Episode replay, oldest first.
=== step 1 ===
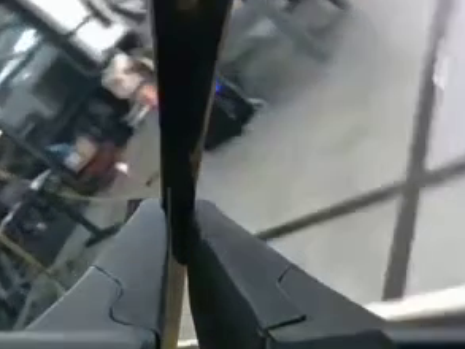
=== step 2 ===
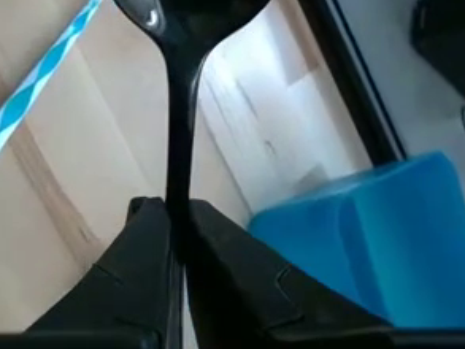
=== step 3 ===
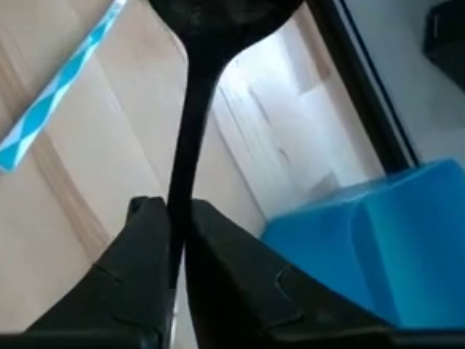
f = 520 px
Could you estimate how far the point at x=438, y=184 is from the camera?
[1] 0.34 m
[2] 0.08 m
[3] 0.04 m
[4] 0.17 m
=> 1
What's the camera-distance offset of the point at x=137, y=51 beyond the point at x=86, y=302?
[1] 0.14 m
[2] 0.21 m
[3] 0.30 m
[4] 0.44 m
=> 2
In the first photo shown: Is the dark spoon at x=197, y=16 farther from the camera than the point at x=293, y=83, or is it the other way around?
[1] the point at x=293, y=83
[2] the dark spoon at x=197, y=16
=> 1
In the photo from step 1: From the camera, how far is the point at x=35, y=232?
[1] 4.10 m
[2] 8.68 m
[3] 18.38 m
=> 1
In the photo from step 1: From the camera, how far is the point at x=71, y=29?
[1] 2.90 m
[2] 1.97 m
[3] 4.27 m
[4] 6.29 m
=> 3
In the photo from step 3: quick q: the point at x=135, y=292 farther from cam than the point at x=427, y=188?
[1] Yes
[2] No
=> 2
